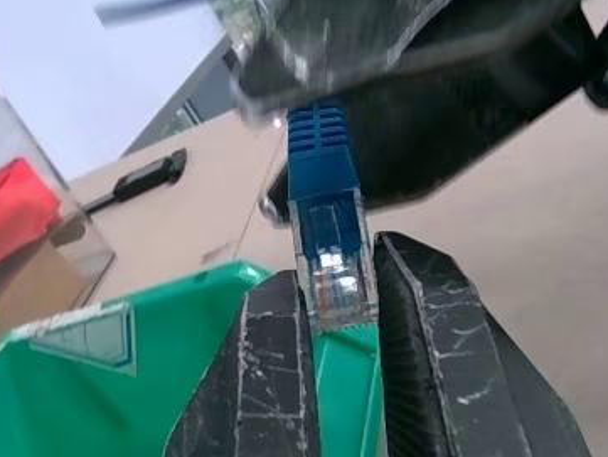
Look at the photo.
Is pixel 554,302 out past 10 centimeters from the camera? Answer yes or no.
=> yes
